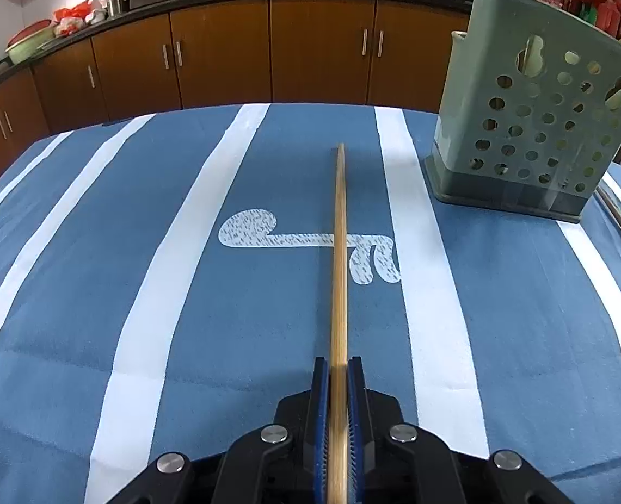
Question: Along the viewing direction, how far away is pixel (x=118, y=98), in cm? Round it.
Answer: Its depth is about 117 cm.

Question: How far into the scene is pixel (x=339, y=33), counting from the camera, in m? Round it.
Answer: 1.04 m, roughly.

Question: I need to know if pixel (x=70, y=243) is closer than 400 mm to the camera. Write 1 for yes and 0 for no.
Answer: 1

